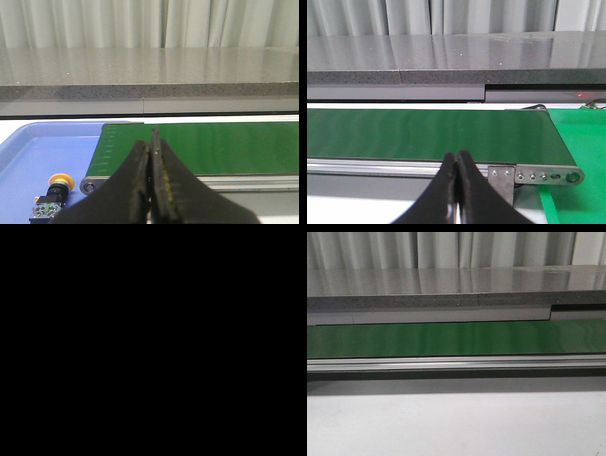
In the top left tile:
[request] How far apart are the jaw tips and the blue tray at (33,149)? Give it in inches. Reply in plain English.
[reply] I estimate 16.5 inches.
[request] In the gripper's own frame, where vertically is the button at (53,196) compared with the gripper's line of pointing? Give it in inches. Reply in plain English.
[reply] Should be 6.0 inches down.
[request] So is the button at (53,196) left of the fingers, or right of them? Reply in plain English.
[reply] The answer is left.
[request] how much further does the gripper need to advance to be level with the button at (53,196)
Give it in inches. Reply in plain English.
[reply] 5.9 inches or so.
